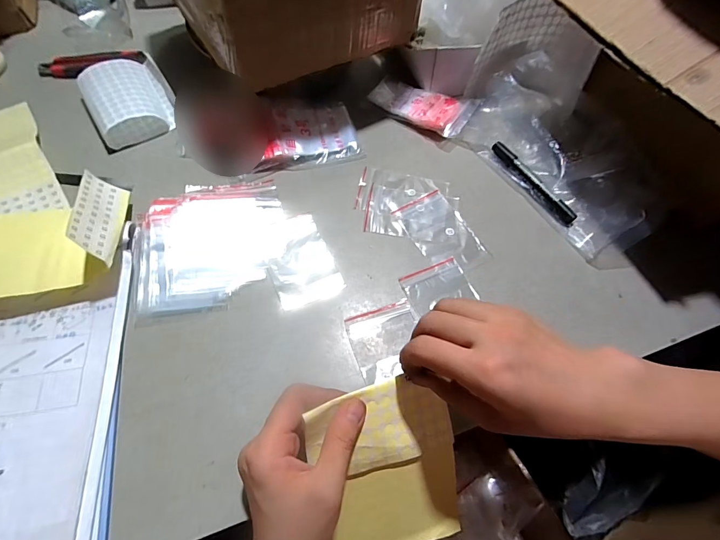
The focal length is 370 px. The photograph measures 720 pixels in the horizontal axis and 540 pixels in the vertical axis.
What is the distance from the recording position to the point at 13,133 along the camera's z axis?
18.32 inches

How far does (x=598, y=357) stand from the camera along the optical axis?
243 mm

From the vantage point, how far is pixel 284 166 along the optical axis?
0.456m

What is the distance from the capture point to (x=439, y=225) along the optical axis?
1.400 ft

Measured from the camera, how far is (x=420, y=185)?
45.4 centimetres

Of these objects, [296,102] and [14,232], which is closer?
[14,232]

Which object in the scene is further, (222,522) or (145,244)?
(145,244)

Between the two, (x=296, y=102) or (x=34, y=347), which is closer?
(x=34, y=347)

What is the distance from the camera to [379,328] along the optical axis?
0.362m

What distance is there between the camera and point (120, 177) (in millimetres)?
441

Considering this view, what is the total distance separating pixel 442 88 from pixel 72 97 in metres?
0.507

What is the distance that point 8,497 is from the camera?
269mm

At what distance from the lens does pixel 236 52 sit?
372mm

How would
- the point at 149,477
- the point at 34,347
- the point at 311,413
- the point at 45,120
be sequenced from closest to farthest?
the point at 311,413, the point at 149,477, the point at 34,347, the point at 45,120

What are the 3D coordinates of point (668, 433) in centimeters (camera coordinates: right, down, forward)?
(19.4, 10.3, 22.9)

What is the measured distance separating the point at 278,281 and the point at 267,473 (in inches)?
7.63

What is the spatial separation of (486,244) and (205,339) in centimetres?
31.4

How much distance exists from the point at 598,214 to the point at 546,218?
54mm

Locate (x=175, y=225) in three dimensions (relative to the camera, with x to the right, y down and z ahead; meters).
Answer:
(-0.198, -0.048, 0.391)

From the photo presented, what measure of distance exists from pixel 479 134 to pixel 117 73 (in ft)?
1.582

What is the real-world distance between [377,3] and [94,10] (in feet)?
1.615

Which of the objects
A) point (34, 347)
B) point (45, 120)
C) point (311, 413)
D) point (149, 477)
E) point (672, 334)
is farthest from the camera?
point (45, 120)

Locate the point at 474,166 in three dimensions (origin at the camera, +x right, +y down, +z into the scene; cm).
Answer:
(14.6, -13.2, 47.4)
